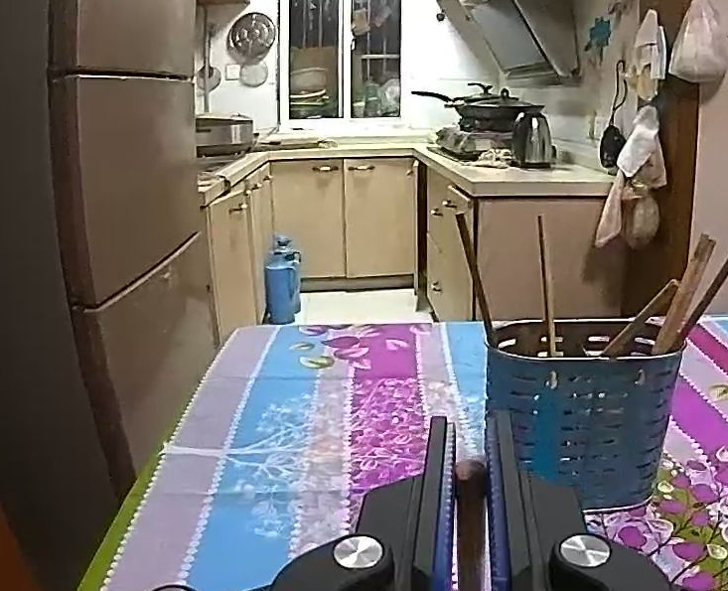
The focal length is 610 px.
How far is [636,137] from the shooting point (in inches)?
63.06

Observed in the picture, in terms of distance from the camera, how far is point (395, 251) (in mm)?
3325

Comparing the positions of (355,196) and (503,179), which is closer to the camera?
(503,179)

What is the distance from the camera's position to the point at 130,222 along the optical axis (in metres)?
0.998

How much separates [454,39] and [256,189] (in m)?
1.583

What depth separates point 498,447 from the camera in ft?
0.358

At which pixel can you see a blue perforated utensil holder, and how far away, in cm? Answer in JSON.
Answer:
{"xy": [583, 415], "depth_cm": 42.0}

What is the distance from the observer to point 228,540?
0.445 metres

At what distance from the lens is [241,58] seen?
3.379 meters

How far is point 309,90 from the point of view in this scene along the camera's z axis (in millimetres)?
3576

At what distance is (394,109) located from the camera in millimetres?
3648

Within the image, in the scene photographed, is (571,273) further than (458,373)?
Yes

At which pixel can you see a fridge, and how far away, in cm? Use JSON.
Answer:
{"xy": [72, 43], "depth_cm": 76.5}

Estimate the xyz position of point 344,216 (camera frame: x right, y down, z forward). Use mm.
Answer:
(-110, -423, 3270)

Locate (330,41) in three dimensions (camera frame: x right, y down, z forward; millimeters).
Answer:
(-243, -1534, 3504)

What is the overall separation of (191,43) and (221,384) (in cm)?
89.9

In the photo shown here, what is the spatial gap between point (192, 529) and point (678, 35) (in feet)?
5.266

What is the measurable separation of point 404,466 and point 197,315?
0.913 metres

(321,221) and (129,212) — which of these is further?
(321,221)
